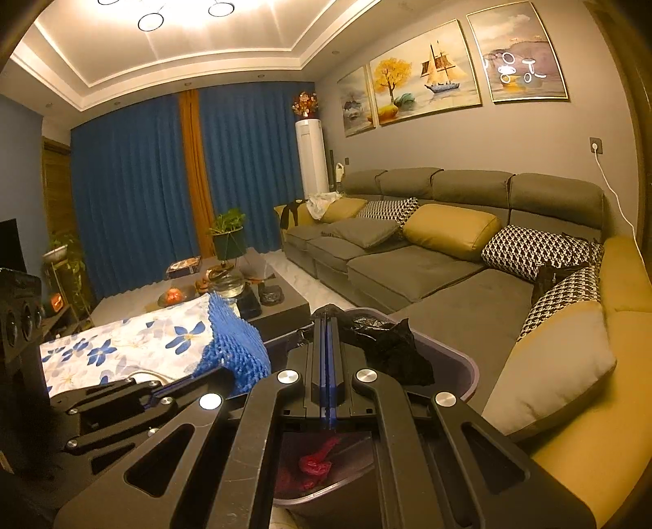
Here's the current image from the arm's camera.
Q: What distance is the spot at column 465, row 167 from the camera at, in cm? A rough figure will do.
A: 160 cm.
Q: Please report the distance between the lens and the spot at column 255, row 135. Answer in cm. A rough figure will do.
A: 297 cm.
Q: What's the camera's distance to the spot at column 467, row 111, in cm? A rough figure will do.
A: 139 cm.
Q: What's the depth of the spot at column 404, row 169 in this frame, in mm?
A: 2095 mm.
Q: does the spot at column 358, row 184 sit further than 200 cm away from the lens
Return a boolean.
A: True
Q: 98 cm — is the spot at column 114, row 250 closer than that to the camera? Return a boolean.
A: False
